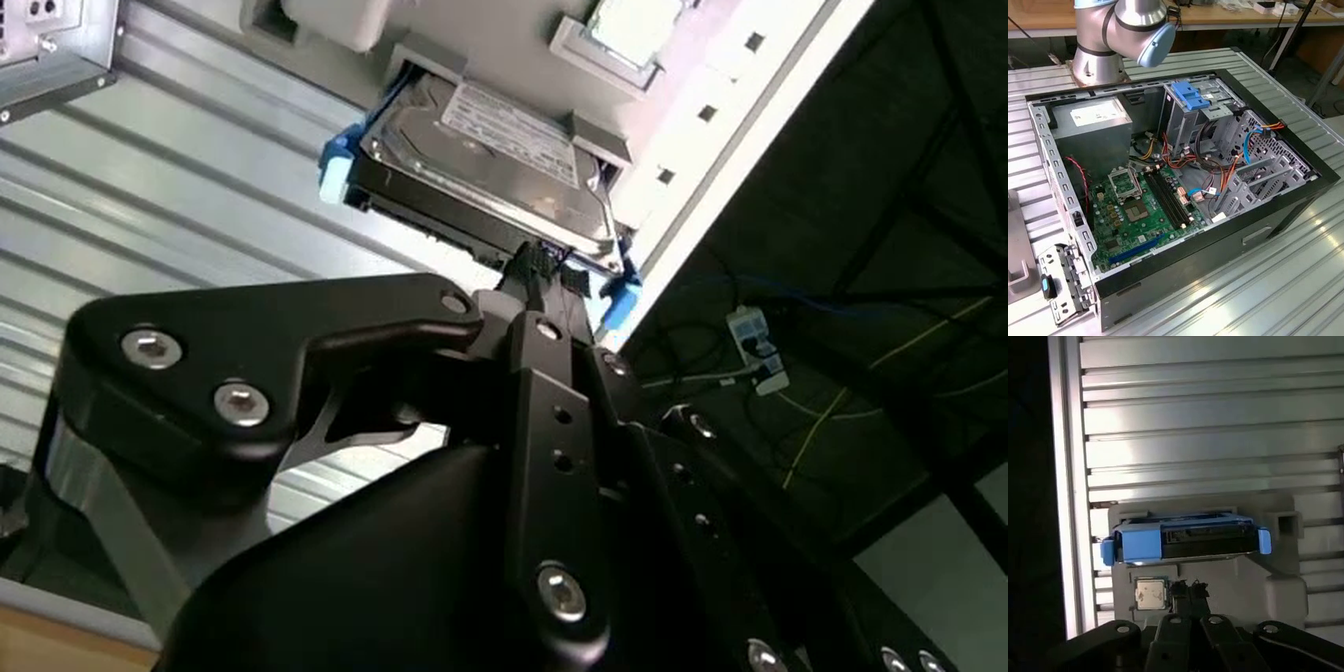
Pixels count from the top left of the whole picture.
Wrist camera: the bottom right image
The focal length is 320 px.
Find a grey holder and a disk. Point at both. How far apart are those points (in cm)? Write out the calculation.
Grey holder: at (1275, 591), depth ≈ 22.9 cm
Disk: at (1204, 540), depth ≈ 22.1 cm
Difference in the image plane ≈ 6.5 cm
Depth difference = 22.9 - 22.1 = 0.8 cm
Straight-line distance = √(difference in the image plane² + depth difference²) = √(6.5² + 0.8²) = 6.5 cm
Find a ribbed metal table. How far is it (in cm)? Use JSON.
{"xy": [1232, 406], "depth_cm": 38.2}
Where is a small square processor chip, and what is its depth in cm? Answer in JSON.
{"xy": [1149, 594], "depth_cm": 35.1}
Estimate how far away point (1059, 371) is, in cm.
37.6
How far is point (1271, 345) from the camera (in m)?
0.385
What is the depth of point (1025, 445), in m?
1.196
